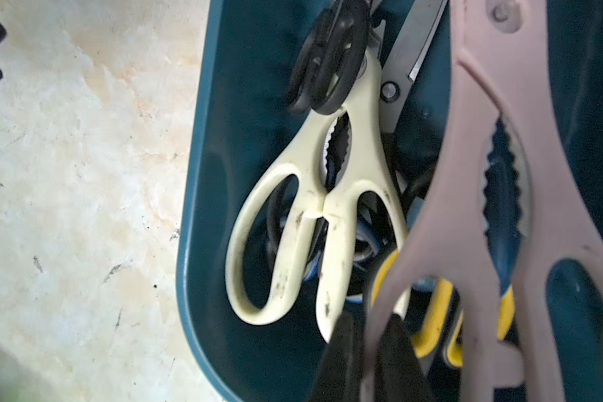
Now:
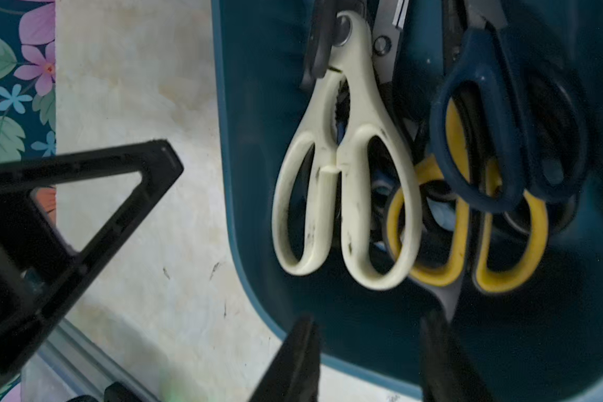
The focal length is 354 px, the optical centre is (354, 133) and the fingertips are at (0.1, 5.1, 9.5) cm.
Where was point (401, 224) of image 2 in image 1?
[383, 292]
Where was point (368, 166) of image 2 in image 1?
[355, 221]
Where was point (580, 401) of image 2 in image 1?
out of view
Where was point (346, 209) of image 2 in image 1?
[328, 266]
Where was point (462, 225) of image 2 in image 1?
[441, 301]
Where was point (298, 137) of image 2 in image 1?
[277, 167]
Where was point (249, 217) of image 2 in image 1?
[201, 241]
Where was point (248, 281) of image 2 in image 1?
[189, 313]
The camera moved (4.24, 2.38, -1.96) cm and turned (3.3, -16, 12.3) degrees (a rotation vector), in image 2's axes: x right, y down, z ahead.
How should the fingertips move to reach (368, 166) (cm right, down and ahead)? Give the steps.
Match in image 1: (355, 221)
Lens distortion: small
Without the rotation = (355, 221) rotated by (-3.3, 16, -12.3) degrees = (479, 234)
Disparity in x = 479 - 368 = 111 px
Pixels from centre = 479 - 354 = 125 px
Depth = (focal length * move right - pixels from centre * move ahead) / disparity = (354 * 4.24 - 125 * (-1.96)) / 111 = (1500.96 - (-245)) / 111 = 1745.96 / 111 = 15.7 cm
Right of the camera = (x - centre x) * depth / focal length = (368 - 354) * 15.7 / 354 = 0.6 cm
Down from the camera = (y - centre y) * depth / focal length = (166 - 133) * 15.7 / 354 = 1.5 cm
From the fingertips = (right, down, depth) - fingertips = (0.6, 1.5, 15.7) - (0.1, 5.1, 9.5) = (0.5, -3.6, 6.2) cm
Between the fingers? no
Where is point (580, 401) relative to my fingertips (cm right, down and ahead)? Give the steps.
Match in image 1: out of view, so can't triangulate
Depth by eye ≈ 10.3 cm
Right of the camera ≈ 6.6 cm
Down from the camera ≈ 7.3 cm
From the fingertips = (right, down, depth) - fingertips = (6.6, 7.3, 10.3) - (0.1, 5.1, 9.5) = (6.5, 2.2, 0.8) cm
Between the fingers? no
